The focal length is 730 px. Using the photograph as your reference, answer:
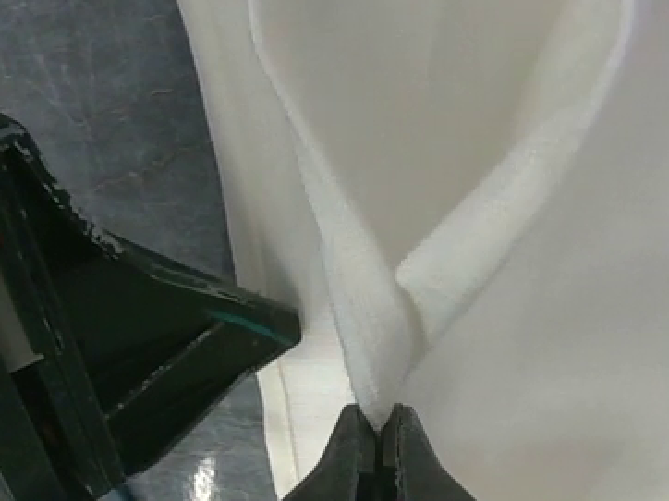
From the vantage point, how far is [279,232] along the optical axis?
0.248 meters

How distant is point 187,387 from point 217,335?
1.7cm

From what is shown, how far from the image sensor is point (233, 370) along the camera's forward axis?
226mm

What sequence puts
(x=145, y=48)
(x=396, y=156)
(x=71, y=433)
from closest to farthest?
(x=71, y=433) < (x=396, y=156) < (x=145, y=48)

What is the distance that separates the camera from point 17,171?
0.531ft

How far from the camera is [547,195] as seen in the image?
201 millimetres

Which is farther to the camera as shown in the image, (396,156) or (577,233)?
(396,156)

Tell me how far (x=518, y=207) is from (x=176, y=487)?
19.4 cm

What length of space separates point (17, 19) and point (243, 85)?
0.307 feet

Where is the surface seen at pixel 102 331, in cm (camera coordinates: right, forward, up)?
(-6.0, 19.1, -2.1)

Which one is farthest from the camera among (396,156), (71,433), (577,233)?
(396,156)

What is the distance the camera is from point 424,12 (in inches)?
8.19

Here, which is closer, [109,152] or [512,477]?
[512,477]

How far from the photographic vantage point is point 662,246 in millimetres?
194

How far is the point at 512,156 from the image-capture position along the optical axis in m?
0.204

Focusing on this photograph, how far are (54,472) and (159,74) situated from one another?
0.449ft

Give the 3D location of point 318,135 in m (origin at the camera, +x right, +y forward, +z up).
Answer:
(-0.004, 0.230, 0.035)

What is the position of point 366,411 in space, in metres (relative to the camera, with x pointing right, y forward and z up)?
(0.006, 0.136, -0.031)

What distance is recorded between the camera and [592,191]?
0.198m

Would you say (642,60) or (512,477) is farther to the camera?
(512,477)

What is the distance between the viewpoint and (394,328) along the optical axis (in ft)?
0.489

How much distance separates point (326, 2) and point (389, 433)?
139mm

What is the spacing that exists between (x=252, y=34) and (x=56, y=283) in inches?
3.93
